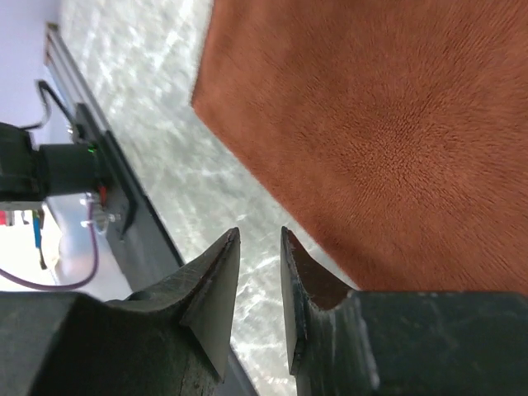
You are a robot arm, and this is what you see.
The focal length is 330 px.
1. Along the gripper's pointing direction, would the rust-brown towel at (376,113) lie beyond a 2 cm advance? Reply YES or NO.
YES
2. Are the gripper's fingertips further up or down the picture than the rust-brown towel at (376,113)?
down
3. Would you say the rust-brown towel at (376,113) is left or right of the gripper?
right
